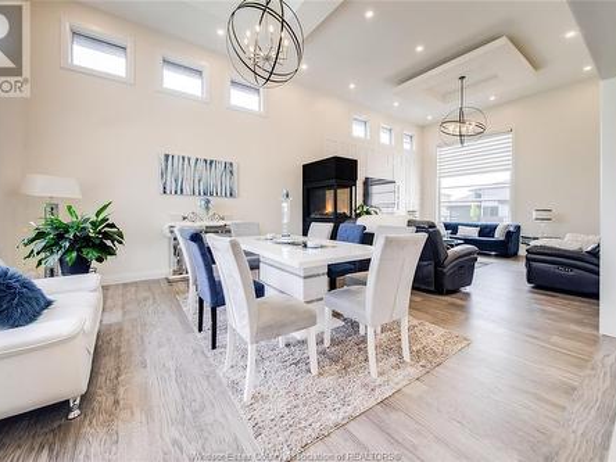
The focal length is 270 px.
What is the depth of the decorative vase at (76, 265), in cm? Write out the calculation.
Opposite edges: (59, 267), (90, 263)
Physical size ≈ 30.2 cm
Size in the image = √((90 - 59)² + (267 - 263)²) = 31 px
Depth = focal length × physical size / size in the image = 270 × 30.2 / 31 = 263.0 cm
